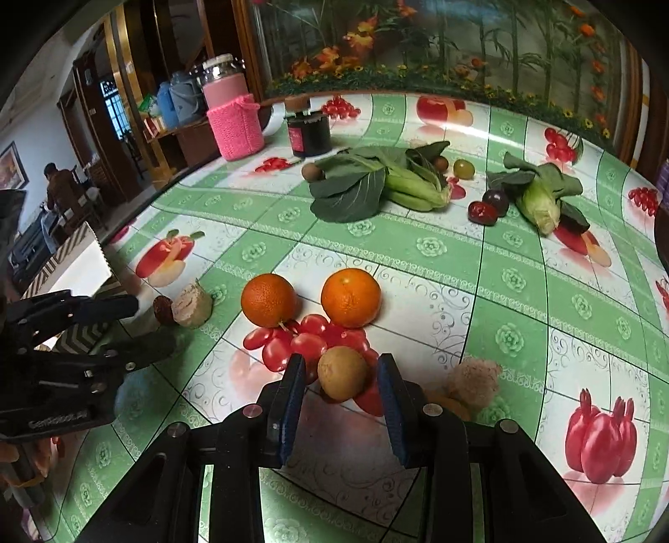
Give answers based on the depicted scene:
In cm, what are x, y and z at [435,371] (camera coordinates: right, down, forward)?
(5.1, 3.9, 12.4)

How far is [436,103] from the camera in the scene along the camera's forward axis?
29.3 centimetres

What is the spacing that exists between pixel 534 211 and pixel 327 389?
0.227 m

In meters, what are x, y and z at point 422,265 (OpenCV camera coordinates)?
(0.059, -0.022, 0.170)

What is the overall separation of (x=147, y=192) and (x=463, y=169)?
11.944 ft

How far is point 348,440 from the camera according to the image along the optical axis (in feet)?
0.357

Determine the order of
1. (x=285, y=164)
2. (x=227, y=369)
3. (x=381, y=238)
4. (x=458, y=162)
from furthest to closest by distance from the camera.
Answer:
(x=285, y=164) > (x=458, y=162) > (x=381, y=238) > (x=227, y=369)

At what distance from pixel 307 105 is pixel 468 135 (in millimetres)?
237

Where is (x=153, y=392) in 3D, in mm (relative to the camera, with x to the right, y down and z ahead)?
(-120, 63, 130)

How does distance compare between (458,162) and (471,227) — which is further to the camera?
(458,162)

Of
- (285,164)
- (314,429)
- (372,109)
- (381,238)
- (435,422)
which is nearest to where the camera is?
(435,422)

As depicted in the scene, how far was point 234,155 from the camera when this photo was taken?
0.351 meters

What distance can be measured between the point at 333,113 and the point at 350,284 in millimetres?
414

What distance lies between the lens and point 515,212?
0.667ft

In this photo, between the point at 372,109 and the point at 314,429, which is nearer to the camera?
the point at 314,429

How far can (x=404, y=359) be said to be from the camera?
5.16 inches

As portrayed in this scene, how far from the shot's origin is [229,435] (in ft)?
0.210

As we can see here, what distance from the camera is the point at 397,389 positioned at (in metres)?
0.089

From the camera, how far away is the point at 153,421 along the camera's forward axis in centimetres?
11.8

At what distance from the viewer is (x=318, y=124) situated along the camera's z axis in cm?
28.4

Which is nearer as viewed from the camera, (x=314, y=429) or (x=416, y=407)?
(x=416, y=407)

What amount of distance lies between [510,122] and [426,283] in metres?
0.329

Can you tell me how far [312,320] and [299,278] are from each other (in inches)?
1.44
